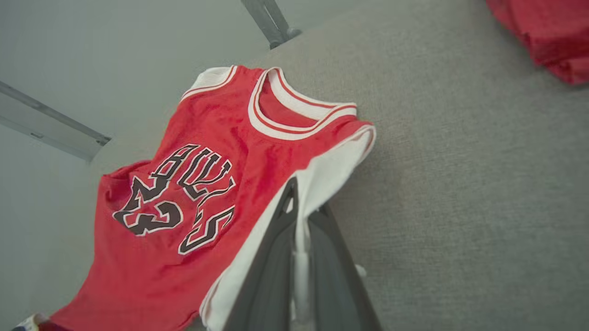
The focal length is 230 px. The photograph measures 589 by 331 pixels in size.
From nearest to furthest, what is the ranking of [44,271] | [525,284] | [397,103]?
[525,284], [397,103], [44,271]

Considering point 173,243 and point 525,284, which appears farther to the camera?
point 173,243

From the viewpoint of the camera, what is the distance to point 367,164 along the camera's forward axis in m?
0.188

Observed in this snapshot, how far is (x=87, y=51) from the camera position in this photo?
1.972 feet

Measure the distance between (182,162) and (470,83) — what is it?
11.91 inches

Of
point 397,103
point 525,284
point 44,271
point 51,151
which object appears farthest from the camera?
point 51,151

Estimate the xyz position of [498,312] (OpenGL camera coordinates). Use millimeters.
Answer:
(115, -83, -120)

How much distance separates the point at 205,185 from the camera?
0.837 ft

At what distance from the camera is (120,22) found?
0.541 meters

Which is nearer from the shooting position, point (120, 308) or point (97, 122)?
point (120, 308)

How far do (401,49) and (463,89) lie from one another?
0.244 feet

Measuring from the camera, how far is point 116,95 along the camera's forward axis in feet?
2.507

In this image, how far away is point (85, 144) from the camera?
0.934 m

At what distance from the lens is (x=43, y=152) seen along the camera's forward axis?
0.831m

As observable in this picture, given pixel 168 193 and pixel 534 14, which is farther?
pixel 168 193

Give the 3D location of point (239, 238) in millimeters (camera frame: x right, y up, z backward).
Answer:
(-48, -66, -201)

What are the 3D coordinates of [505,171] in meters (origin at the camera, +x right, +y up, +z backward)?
(0.138, -0.004, -0.143)

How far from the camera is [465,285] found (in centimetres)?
13.2

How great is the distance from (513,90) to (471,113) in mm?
33

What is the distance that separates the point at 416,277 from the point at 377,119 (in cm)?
12.7

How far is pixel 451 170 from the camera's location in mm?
158

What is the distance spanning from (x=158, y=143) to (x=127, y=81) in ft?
1.635

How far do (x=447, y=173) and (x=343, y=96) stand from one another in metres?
0.119
